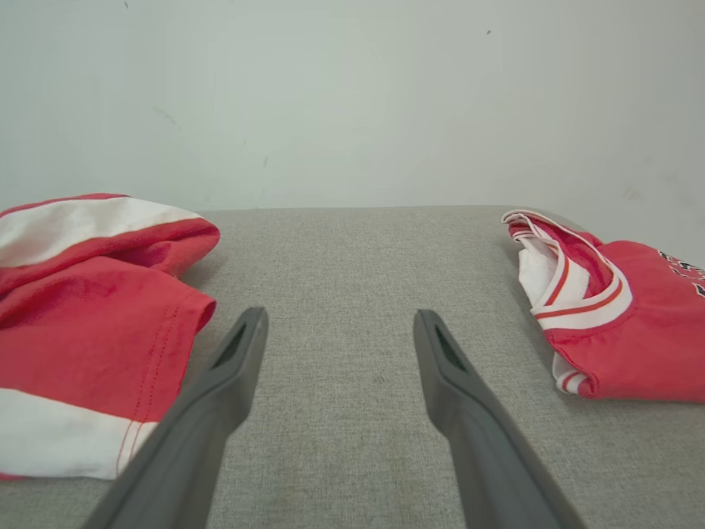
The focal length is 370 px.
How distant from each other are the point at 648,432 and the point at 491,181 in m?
0.57

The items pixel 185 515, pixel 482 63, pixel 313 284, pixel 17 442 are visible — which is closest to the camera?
pixel 185 515

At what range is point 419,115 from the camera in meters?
0.62

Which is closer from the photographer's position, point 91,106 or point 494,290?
point 494,290

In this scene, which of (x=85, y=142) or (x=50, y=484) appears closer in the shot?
(x=50, y=484)

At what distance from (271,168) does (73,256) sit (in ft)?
1.59

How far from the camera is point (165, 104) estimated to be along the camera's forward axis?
594mm

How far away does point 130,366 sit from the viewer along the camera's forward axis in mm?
174

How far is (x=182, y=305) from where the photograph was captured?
0.625 ft

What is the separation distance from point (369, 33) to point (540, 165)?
1.250 feet

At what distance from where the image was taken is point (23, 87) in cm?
56.8

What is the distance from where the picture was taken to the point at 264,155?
64.6 cm

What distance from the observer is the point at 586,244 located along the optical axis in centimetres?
29.4

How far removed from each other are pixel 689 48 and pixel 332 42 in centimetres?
57.7

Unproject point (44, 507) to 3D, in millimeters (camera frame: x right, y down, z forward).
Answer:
(-137, 108, 156)

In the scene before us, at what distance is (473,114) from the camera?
0.63 meters

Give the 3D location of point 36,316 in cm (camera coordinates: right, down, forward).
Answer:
(-16.3, 2.7, 18.5)
